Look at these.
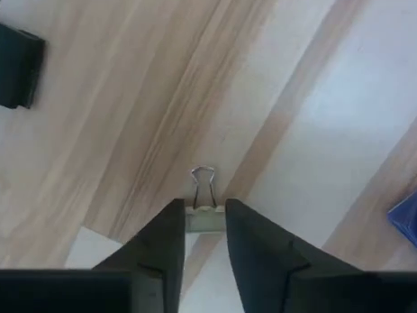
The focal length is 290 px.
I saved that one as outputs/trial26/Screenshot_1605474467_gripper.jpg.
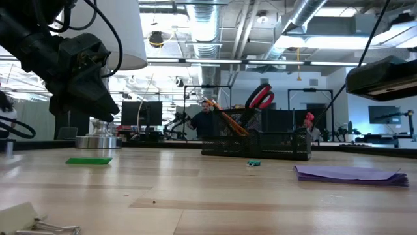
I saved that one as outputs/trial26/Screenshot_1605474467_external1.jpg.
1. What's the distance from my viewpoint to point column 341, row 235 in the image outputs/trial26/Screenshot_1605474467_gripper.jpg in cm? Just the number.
10.4
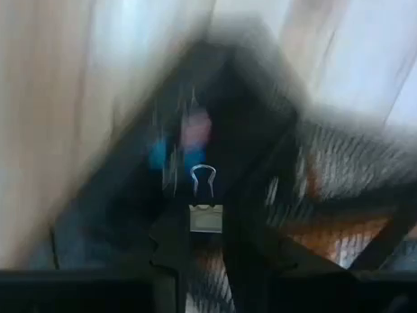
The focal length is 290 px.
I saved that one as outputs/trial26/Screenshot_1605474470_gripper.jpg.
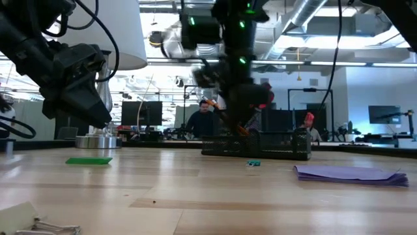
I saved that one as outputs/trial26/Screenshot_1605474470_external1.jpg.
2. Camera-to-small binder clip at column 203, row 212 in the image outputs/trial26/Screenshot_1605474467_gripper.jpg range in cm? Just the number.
10.0
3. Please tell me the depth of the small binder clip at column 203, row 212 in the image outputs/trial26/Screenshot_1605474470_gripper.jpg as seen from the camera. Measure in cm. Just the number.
10.6
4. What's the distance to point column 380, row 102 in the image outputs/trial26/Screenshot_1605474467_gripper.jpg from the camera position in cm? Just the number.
9.1
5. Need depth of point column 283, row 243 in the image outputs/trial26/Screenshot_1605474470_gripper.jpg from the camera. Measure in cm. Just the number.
7.3
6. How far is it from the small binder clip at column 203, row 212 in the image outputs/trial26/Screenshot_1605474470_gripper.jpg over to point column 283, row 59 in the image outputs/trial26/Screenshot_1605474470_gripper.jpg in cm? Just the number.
11.6
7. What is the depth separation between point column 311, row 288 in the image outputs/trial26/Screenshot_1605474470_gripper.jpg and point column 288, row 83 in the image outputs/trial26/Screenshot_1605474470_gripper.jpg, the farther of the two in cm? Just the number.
13.8
